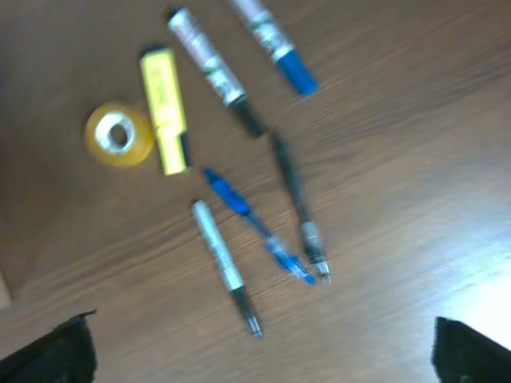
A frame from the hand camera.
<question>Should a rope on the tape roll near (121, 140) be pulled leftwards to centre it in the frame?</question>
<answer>No.</answer>
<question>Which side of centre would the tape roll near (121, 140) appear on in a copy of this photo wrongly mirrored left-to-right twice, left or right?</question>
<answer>Left.</answer>
